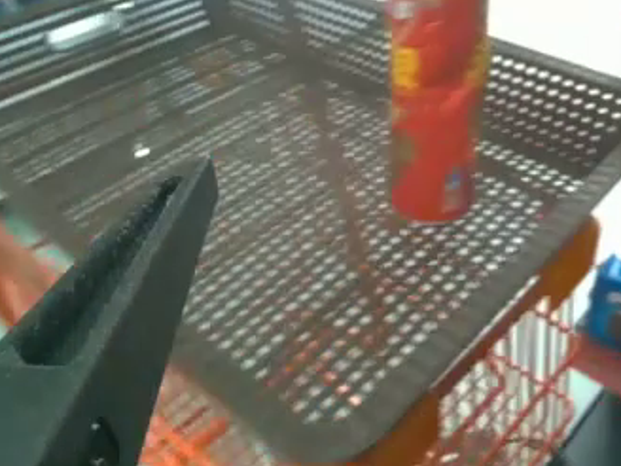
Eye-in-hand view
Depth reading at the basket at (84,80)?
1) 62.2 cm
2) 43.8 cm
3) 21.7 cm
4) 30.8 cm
1)
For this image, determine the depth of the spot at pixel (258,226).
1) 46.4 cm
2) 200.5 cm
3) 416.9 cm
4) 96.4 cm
1)
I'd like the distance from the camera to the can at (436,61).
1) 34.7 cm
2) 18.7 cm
1)
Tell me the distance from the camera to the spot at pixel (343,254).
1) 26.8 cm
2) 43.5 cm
2)
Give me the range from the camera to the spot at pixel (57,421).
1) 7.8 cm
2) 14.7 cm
1)
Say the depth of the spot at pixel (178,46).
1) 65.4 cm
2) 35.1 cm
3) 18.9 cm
1)
